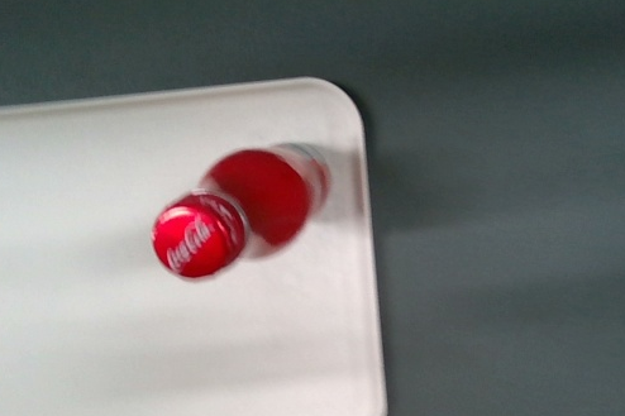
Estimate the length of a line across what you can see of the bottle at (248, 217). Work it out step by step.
Actual span ≈ 4.5 cm
Opposite edges: (207, 172), (278, 250)
Span in pixels = √((278 − 207)² + (250 − 172)²) = 105 px
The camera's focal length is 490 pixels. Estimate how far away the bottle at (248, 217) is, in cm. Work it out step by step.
Depth = focal length × actual span / span in pixels = 490 × 4.5 / 105 = 21.0 cm
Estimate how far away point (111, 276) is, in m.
0.35
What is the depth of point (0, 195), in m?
0.34
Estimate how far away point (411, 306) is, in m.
0.35
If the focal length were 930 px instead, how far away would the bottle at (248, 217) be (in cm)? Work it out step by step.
Depth = focal length × actual span / span in pixels = 930 × 4.5 / 105 = 39.9 cm
